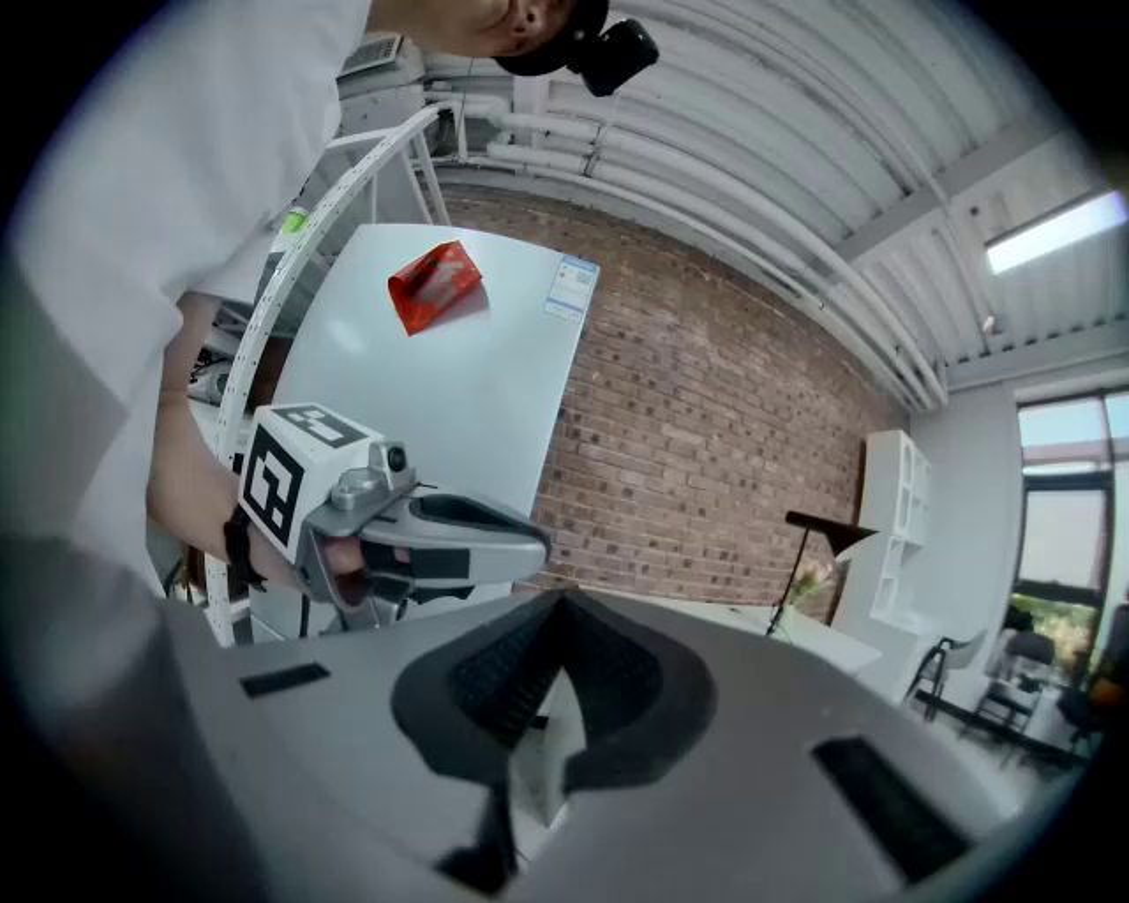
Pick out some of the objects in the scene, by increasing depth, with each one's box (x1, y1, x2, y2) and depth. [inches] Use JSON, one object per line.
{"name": "red plastic bag", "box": [388, 240, 482, 335], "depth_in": 14.6}
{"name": "white blue paper label", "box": [545, 256, 600, 323], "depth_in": 16.2}

